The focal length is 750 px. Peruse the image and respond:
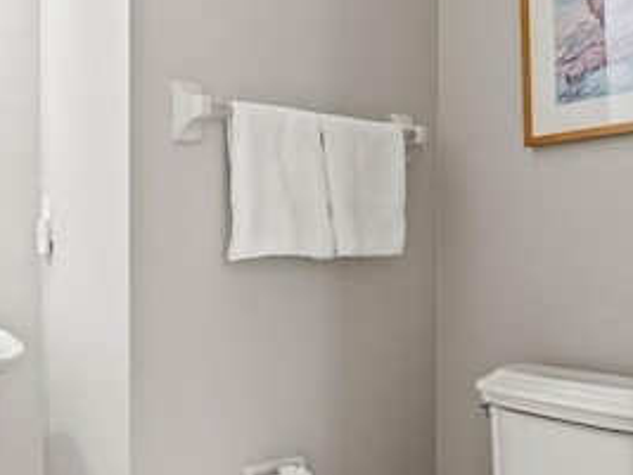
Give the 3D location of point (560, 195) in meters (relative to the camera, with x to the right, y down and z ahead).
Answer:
(0.52, -0.09, 1.64)

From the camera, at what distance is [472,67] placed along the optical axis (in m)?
1.84

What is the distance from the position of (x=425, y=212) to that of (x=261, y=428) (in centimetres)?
69

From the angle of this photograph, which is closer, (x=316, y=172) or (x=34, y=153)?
(x=316, y=172)

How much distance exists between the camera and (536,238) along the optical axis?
5.54ft

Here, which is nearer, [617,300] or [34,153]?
[617,300]

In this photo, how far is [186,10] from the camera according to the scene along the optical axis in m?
1.48

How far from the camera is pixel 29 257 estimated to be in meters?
1.87

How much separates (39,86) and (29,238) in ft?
1.28

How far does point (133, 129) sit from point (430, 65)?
32.8 inches

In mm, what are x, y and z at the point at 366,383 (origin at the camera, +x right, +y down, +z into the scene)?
(114, 343, 1756)

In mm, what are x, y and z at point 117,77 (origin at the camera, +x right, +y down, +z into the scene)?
(-393, -313, 1457)

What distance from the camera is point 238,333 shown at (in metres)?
1.54

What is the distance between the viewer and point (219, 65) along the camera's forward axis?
1.53 m

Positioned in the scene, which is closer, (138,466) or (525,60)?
(138,466)

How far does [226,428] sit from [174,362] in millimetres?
185

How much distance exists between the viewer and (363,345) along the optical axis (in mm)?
1754

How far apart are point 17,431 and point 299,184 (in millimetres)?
991

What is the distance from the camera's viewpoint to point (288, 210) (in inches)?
60.4

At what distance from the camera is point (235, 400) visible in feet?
5.02

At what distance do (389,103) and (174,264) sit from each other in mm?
692
